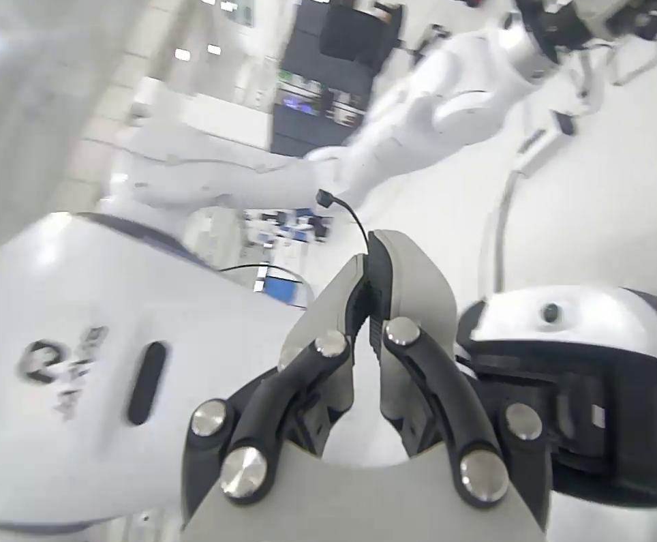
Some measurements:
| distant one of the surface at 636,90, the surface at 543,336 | the surface at 636,90 |
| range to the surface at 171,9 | 505.4 centimeters |
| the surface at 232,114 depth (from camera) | 440.0 centimeters |
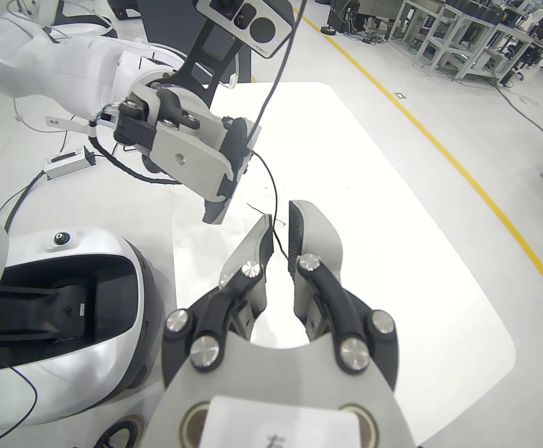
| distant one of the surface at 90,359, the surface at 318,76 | the surface at 318,76 |
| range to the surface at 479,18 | 219.3 centimeters |
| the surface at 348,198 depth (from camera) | 50.8 centimeters |
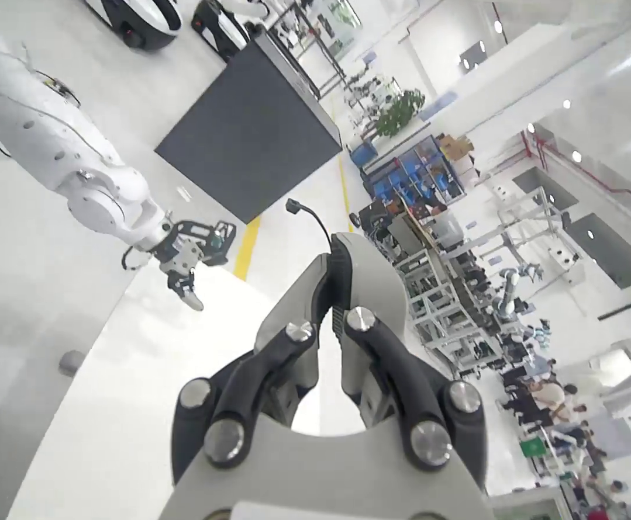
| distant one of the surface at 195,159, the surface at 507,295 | the surface at 507,295 |
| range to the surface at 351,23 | 582.4 centimeters |
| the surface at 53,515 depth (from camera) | 32.6 centimeters |
